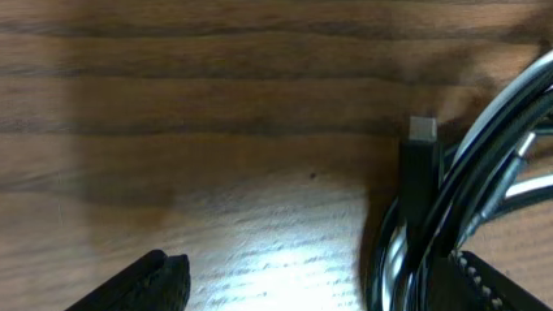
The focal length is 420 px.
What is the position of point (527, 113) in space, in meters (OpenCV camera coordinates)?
(0.061, -0.010, 0.098)

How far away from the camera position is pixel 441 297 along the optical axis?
0.100 meters

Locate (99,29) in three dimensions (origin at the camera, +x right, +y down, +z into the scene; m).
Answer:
(-0.043, -0.031, 0.104)

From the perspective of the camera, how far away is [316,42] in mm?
109

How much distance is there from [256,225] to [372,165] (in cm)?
3.6

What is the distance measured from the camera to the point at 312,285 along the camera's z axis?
12.3 centimetres

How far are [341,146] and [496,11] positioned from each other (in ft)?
0.190

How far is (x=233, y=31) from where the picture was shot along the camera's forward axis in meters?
0.107

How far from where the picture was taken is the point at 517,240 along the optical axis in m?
0.126

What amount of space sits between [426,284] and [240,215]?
0.052 meters

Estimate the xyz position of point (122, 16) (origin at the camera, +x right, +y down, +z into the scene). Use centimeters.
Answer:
(-3.7, -3.4, 10.4)

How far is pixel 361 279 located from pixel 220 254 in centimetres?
4.1

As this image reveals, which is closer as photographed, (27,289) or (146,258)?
(146,258)

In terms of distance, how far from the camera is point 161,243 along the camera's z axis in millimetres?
117

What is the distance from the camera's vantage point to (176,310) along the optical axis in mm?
107

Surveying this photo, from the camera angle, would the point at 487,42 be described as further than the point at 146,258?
Yes

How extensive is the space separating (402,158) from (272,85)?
3.9cm

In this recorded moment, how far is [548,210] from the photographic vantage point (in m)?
0.125

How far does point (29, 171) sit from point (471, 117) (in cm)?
11.8

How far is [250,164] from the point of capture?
4.49 inches

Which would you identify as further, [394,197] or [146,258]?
[394,197]
